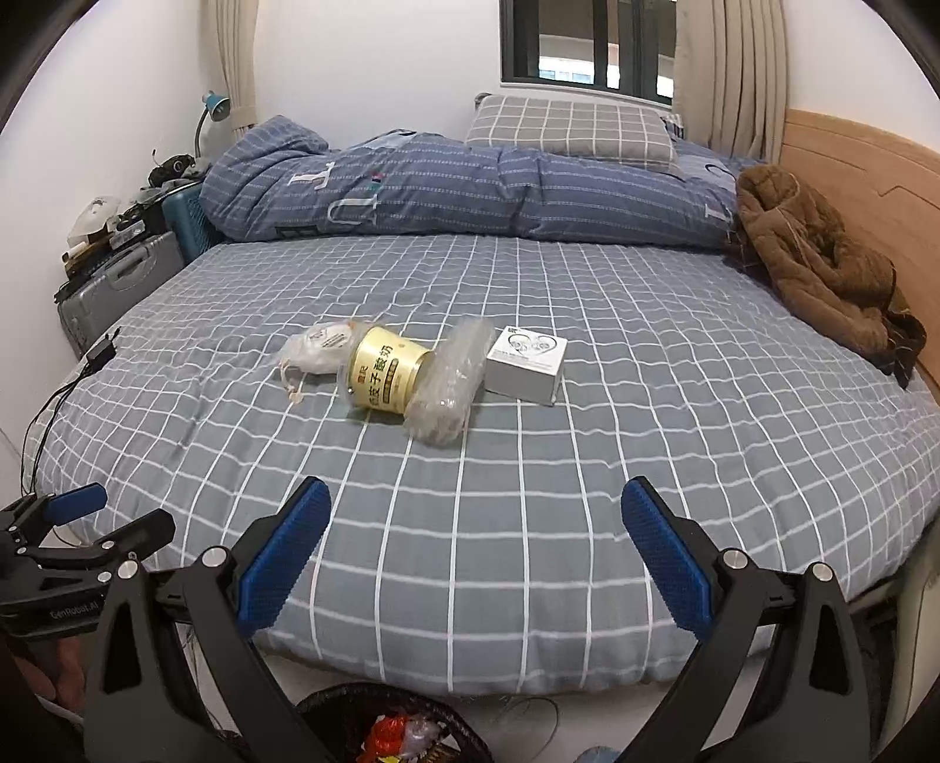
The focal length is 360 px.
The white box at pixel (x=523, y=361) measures 2.9 inches across.
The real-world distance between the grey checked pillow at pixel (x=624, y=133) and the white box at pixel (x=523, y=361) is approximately 34.7 inches.
